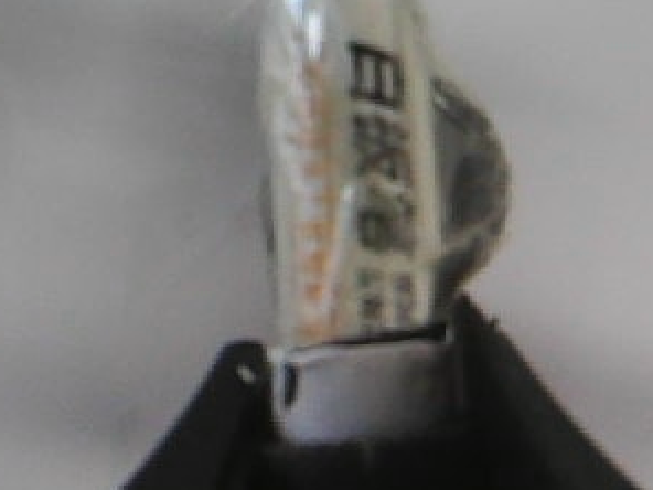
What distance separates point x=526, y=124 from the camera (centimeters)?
18.5 centimeters.

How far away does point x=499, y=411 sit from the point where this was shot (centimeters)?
9.8 centimeters.

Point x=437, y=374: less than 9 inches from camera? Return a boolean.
True

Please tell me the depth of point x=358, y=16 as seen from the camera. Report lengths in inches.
4.4 inches.

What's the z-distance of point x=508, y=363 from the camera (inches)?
4.1 inches.

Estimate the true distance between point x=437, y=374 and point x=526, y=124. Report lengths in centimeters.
9.2 centimeters.

